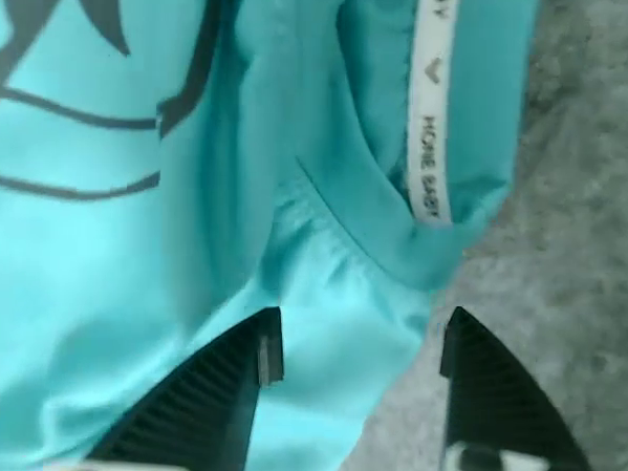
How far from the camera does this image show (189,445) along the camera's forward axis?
84 mm

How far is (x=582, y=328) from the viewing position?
14.9 cm

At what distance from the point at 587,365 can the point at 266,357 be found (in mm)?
110

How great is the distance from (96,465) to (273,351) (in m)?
0.049

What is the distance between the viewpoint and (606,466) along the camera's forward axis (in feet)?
0.588

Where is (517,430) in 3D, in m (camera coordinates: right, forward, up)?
(0.035, 0.084, -0.034)

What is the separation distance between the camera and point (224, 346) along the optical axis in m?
0.109

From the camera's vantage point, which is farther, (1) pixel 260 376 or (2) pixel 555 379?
(2) pixel 555 379

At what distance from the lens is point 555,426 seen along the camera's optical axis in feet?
0.277

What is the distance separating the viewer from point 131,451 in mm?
80

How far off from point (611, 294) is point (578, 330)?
0.60 inches

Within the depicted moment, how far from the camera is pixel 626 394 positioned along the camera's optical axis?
0.167 meters

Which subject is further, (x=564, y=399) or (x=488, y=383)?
(x=564, y=399)

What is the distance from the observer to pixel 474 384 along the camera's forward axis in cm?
9.6

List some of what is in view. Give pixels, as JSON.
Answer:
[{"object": "white neck band", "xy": [428, 103]}]

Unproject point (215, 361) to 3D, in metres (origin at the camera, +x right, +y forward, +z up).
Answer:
(-0.022, 0.104, -0.028)

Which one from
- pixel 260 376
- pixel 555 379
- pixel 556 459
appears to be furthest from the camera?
pixel 555 379

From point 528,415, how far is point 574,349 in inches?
3.15
